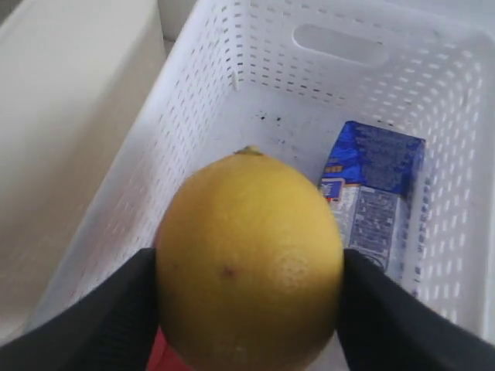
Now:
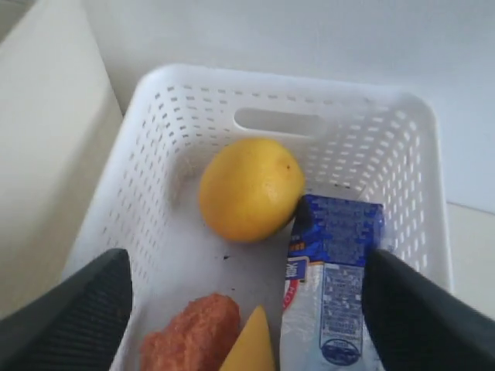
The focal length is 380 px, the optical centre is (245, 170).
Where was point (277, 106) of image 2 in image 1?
[342, 26]
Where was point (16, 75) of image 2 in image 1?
out of view
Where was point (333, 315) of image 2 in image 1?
[363, 233]
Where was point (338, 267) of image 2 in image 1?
[374, 191]
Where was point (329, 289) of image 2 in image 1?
[363, 209]
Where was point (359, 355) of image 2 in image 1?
[384, 271]
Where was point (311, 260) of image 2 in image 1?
[347, 182]
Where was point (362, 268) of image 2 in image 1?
[397, 195]
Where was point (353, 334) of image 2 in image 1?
[381, 252]
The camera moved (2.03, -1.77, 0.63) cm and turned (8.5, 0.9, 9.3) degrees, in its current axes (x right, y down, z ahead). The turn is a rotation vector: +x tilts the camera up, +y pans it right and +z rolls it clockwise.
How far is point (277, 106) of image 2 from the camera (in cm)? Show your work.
Same point in image 1: (342, 26)
Lens distortion: small
Without the rotation = (342, 26) rotated by (-8.5, -0.9, -9.3) degrees = (313, 75)
Parallax in x = 313 - 277 = 36 px
Pixels from centre = 313 - 245 = 68 px
Depth = (focal length * move right - pixels from centre * move ahead) / parallax = (380 * 2.03 - 68 * 0.63) / 36 = (771.4 - 42.84) / 36 = 728.56 / 36 = 20.2 cm
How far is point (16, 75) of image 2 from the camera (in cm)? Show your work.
Same point in image 1: out of view, so can't triangulate
Depth by eye ~ 14.0 cm
